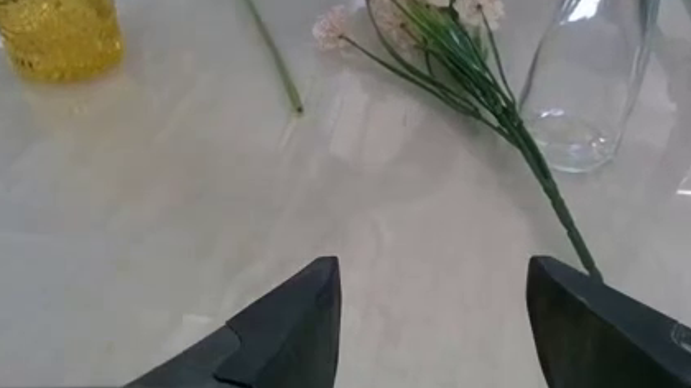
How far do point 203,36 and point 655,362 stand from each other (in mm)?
364

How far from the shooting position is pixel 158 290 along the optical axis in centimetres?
22.1

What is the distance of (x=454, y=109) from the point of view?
1.040ft

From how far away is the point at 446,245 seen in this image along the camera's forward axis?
24.2cm

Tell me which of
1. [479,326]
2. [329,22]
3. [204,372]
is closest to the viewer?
[204,372]

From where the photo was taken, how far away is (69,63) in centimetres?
32.5

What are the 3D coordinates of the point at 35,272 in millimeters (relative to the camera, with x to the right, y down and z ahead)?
(-126, 32, 227)

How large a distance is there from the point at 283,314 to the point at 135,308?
0.155 m

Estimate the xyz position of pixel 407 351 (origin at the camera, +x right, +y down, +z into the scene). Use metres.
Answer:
(0.024, 0.060, 0.203)

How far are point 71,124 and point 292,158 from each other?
12.3 centimetres

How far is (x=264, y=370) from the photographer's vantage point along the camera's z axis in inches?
2.52

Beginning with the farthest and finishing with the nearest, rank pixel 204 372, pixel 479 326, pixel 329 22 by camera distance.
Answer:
1. pixel 329 22
2. pixel 479 326
3. pixel 204 372

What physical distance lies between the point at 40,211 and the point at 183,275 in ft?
0.262

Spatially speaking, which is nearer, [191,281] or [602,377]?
[602,377]

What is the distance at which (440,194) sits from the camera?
0.267m

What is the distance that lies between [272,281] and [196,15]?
253mm

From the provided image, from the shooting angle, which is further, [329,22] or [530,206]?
[329,22]

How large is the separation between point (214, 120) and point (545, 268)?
0.793 feet

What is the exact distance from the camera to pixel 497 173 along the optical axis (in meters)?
0.280

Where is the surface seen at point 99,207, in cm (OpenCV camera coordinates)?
(-11.3, 0.6, 25.4)

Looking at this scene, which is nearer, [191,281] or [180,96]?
[191,281]

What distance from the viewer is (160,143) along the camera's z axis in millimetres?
289

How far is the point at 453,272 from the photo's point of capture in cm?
23.1
